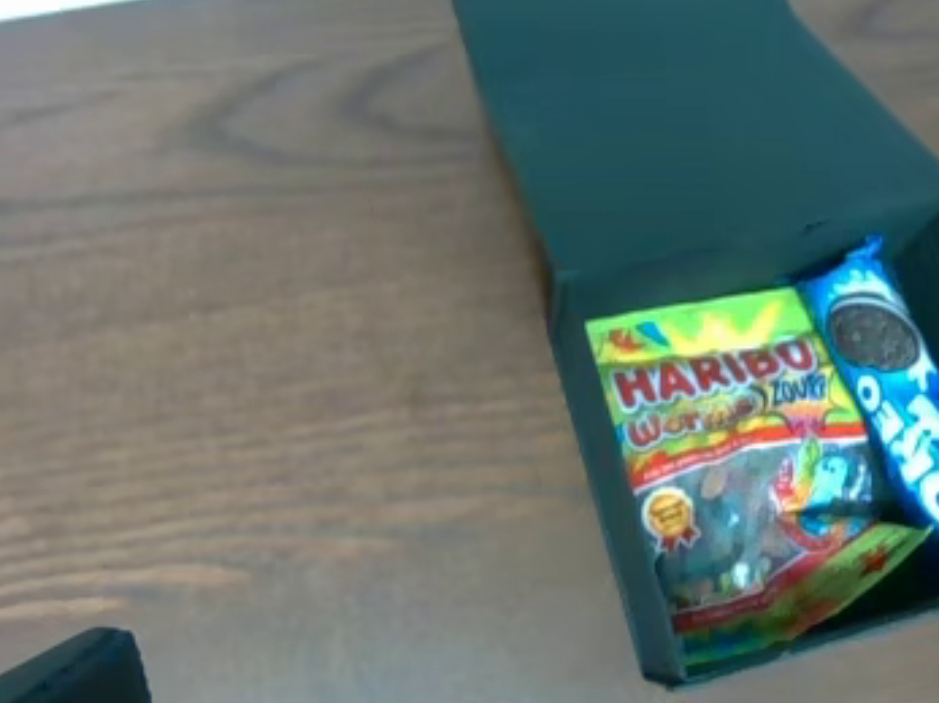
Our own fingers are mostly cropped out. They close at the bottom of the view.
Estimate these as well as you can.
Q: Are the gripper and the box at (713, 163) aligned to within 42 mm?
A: No
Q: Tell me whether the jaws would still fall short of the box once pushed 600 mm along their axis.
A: No
